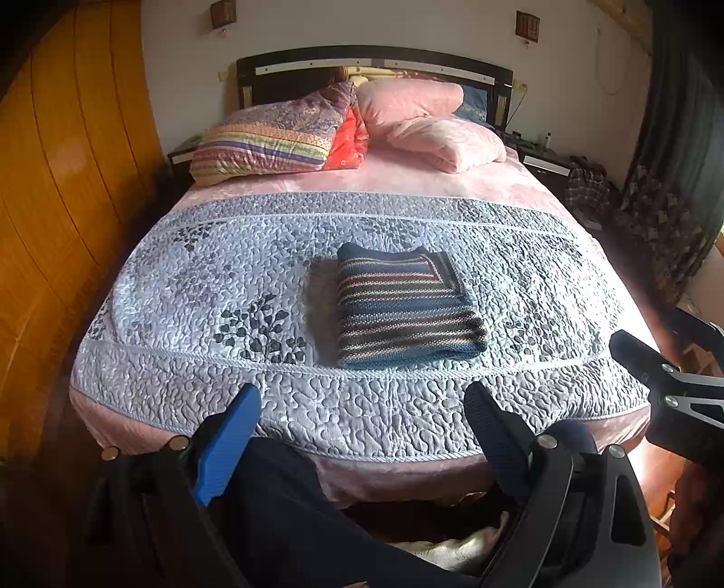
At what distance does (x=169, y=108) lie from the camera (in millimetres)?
1402

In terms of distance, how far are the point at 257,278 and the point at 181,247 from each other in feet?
1.090

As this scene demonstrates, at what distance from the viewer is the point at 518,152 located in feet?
4.720

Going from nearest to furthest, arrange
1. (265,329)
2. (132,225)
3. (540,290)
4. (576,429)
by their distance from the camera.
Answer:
(576,429) < (265,329) < (540,290) < (132,225)

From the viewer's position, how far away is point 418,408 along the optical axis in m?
0.431

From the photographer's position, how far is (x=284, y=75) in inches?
52.31

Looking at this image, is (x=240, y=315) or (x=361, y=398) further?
(x=240, y=315)

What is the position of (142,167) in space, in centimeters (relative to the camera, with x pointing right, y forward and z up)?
(-177.4, 148.9, 113.7)

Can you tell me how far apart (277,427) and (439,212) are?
74.4 centimetres

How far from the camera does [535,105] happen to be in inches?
53.83

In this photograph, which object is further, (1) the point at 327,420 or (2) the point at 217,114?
(2) the point at 217,114

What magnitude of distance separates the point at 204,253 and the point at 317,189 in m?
0.438

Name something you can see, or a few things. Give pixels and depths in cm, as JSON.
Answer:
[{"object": "striped knit sweater", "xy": [403, 307], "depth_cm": 49.4}, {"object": "grey quilted bedspread", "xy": [189, 289], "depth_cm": 57.9}]

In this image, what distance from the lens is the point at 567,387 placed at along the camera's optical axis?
1.376 ft

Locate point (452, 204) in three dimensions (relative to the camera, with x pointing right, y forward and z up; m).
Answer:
(0.302, 0.844, 0.345)

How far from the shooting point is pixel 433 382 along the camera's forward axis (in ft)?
1.505

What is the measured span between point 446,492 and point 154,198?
2.659 metres

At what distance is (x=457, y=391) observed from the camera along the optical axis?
1.474 feet
